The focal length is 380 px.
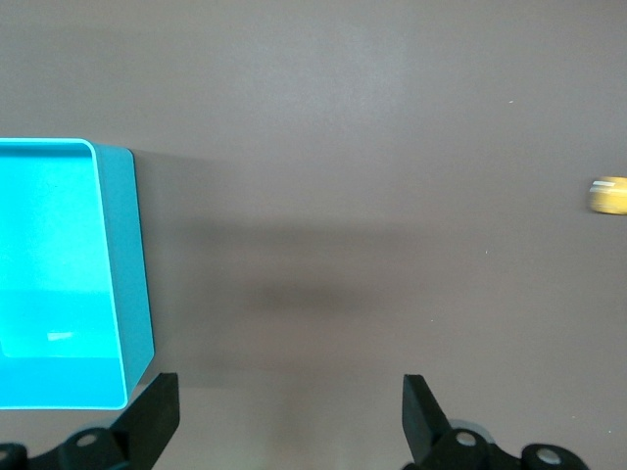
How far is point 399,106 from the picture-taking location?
1.538 ft

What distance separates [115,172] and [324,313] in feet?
1.057

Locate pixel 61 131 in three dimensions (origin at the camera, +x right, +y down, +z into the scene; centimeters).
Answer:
(-32.4, -13.7, 47.8)

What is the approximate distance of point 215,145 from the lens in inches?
18.97

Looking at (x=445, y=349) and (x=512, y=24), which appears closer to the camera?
(x=512, y=24)

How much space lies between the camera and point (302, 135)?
0.478 m

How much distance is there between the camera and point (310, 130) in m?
0.477

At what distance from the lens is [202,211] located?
504mm

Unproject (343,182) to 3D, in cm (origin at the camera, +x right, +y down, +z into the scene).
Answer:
(3.5, -7.3, 49.3)

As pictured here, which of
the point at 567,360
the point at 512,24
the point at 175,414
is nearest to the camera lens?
the point at 175,414

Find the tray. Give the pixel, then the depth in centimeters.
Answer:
[137,273], 49.9 centimeters

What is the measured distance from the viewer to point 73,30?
1.472ft

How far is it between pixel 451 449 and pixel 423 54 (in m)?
0.460

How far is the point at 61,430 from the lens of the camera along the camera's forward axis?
1.942 feet

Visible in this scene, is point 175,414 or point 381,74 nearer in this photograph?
point 175,414

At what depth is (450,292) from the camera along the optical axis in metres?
0.531

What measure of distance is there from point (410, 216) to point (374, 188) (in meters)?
0.062

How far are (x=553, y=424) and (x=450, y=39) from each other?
0.583 m
